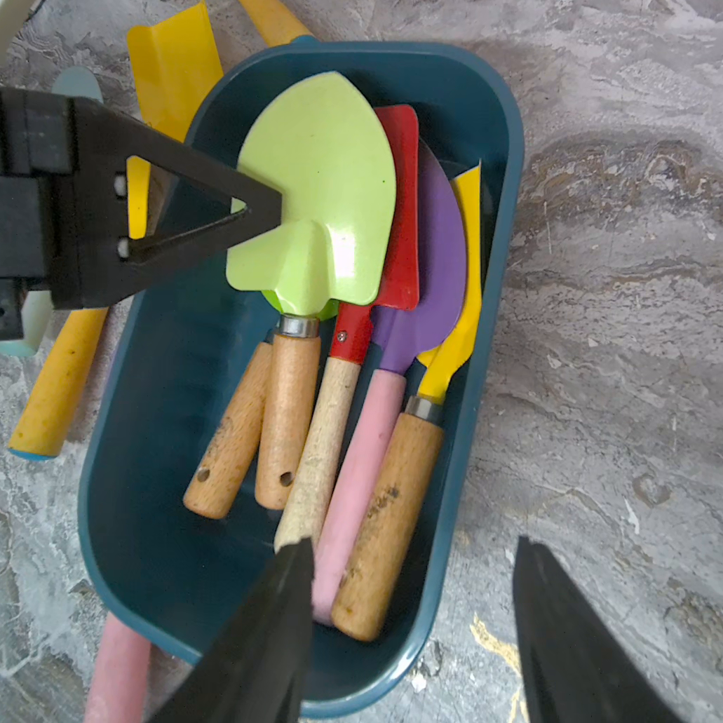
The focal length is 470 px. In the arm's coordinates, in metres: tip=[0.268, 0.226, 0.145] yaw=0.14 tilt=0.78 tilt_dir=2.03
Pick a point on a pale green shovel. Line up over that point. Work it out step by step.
Pale green shovel: at (325, 177)
Where the gripper would land: (504, 495)
Error right in the picture ≈ -0.068 m
Error up in the picture ≈ 0.131 m
Picture right, in the arm's axes = (cos(yaw), sin(yaw)) = (cos(0.14), sin(0.14)) = (0.990, 0.140)
Picture up, in the arm's axes = (-sin(yaw), cos(yaw)) = (-0.140, 0.990)
Move = error right * picture right + error up * picture up = -0.068 * (0.990, 0.140) + 0.131 * (-0.140, 0.990) = (-0.086, 0.120) m
New position = tip + move = (0.268, 0.226) + (-0.086, 0.120) = (0.182, 0.346) m
Distance to move = sqrt((-0.086)^2 + 0.120^2) = 0.148 m
Lined up before moving (within 0.02 m)? 0.148 >= 0.02, so no
